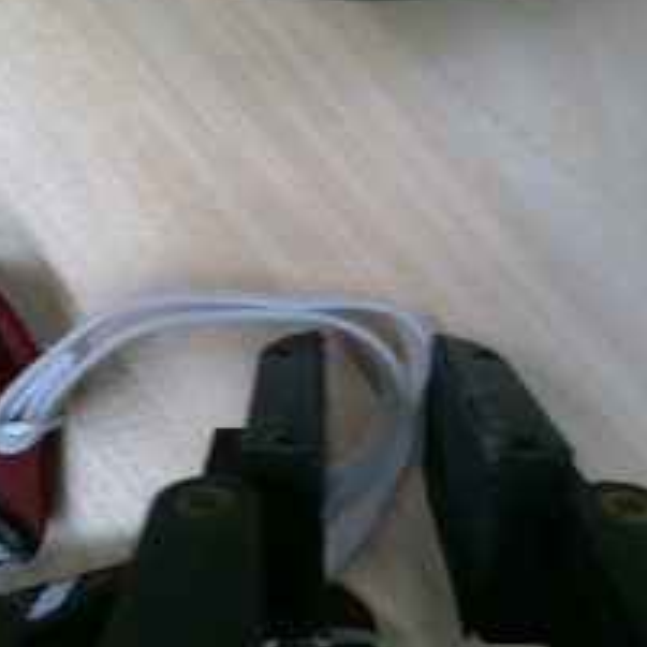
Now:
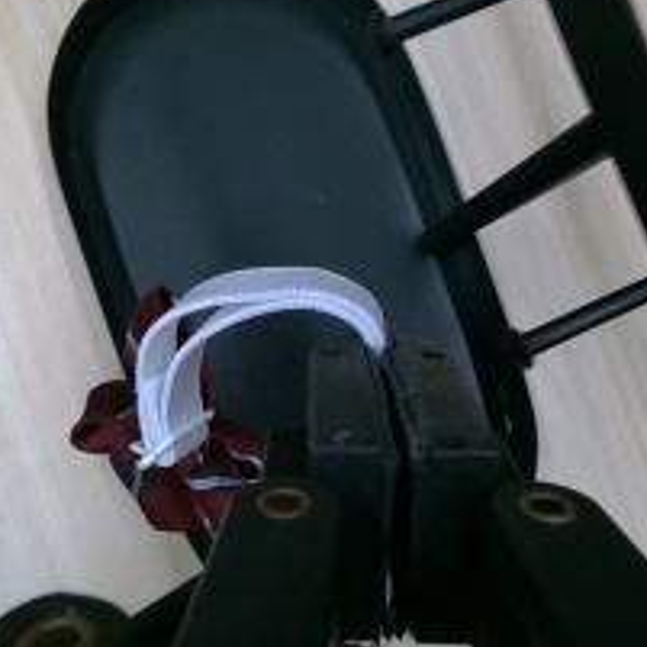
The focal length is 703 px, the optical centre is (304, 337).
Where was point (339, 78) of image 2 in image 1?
out of view
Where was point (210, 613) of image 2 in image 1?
on the gripper
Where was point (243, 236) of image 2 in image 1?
out of view
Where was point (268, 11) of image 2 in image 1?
out of view
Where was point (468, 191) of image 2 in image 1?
out of view
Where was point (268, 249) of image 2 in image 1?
out of view
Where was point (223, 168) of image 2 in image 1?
out of view
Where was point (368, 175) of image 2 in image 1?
out of view
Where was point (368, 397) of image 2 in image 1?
on the gripper
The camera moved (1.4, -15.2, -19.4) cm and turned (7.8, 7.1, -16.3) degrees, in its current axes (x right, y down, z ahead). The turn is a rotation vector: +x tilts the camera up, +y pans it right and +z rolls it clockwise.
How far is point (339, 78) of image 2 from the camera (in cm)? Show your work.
Same point in image 1: out of view, so can't triangulate
Estimated depth ≈ 32.0 cm
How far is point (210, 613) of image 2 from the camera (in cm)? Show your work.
Same point in image 1: it moves with the camera, so can't triangulate
Estimated depth ≈ 5.6 cm
